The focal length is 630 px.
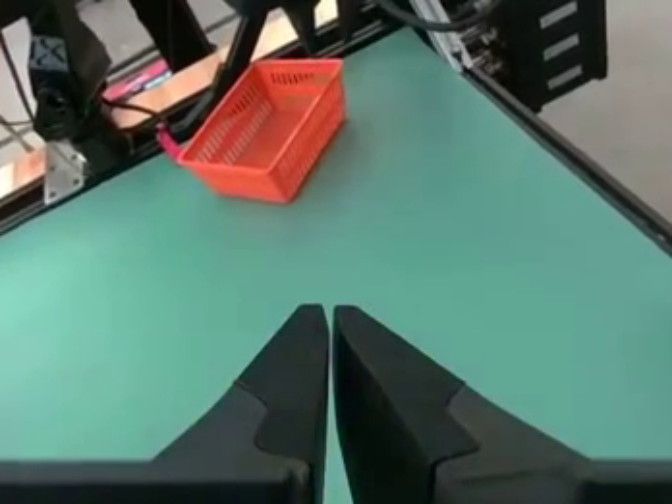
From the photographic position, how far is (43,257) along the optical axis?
24.78 inches

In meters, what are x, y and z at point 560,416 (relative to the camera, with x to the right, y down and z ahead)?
(0.127, 0.093, 0.376)

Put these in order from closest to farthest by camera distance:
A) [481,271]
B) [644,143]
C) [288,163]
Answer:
[481,271] < [288,163] < [644,143]

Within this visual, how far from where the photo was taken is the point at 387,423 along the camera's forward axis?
0.07m

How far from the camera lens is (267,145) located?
614 millimetres

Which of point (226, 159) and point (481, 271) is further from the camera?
point (226, 159)

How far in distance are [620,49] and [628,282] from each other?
1.56 metres

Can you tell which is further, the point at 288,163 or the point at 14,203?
the point at 14,203

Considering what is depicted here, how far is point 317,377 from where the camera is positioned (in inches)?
3.01

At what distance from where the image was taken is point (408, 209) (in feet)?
1.69

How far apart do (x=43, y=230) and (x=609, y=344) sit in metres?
0.56

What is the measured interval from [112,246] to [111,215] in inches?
1.98

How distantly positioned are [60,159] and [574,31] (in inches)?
24.11

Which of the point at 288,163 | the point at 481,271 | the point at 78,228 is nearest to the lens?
the point at 481,271

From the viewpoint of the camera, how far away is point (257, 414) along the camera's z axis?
2.63 inches

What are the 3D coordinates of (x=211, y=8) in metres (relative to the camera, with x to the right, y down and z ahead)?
(-0.221, -0.430, 1.069)

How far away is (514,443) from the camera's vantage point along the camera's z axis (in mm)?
64

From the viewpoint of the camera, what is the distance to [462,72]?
611 millimetres

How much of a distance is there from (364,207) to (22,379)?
0.33m

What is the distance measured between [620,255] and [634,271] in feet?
0.05

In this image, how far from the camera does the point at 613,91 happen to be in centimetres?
165.2

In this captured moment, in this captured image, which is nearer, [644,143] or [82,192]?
[82,192]

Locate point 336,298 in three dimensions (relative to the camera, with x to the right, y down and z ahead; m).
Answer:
(-0.001, 0.035, 0.481)
